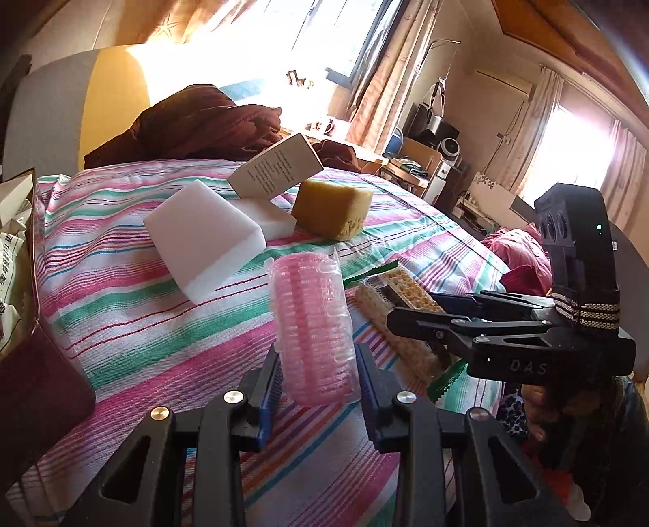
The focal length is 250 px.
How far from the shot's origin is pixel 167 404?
87 millimetres

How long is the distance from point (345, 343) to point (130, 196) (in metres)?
0.276

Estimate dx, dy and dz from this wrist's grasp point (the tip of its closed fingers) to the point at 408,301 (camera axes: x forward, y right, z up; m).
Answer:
(0.046, 0.066, 0.022)

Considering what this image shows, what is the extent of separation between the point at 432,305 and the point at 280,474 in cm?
15.1

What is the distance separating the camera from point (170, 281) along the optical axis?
0.475ft

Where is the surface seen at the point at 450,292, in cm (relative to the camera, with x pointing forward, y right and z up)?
(26.1, 15.3, -1.0)

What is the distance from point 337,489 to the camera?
0.082 meters

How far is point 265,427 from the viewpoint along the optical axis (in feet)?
0.222

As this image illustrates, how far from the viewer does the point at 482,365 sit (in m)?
0.093

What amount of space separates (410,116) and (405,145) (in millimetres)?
359

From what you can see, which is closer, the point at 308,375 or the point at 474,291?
the point at 308,375

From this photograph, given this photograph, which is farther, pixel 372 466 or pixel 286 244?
pixel 286 244

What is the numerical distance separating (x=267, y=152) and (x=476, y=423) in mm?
270

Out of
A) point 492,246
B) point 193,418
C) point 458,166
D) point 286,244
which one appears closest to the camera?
point 193,418

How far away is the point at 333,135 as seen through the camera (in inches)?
51.40

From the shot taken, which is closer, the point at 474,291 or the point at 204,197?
the point at 204,197

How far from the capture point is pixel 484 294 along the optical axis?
0.177m

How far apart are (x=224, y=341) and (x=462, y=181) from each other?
123.56 inches

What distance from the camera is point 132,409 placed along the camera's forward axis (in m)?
0.076

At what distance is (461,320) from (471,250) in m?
0.457

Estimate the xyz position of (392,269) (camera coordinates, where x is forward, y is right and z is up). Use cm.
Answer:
(20.0, 6.1, 1.2)

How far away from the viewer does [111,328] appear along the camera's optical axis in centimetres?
9.9

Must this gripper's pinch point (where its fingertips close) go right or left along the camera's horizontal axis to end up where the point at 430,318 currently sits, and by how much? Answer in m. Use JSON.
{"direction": "right", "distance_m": 0.068}

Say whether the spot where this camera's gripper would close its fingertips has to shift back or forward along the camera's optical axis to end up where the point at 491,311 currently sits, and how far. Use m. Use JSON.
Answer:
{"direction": "forward", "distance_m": 0.029}

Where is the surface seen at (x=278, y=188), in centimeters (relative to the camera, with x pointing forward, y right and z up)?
(25.8, -4.4, 10.5)

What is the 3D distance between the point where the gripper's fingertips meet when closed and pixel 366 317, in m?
0.063

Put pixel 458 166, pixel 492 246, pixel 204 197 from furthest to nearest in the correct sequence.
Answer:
pixel 458 166 > pixel 492 246 > pixel 204 197
